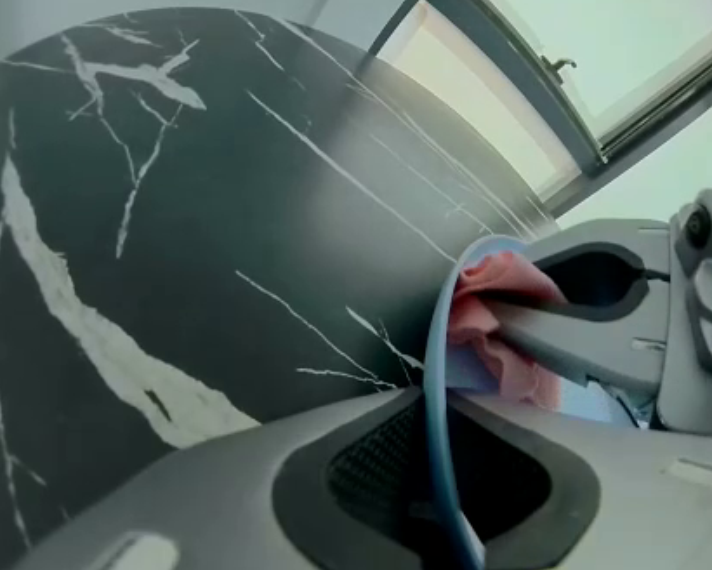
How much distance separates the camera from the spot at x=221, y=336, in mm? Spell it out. Ninety millimetres
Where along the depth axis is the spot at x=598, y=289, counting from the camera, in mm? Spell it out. One hundred millimetres
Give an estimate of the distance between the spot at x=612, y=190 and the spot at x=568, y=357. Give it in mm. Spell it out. One thousand three hundred five millimetres
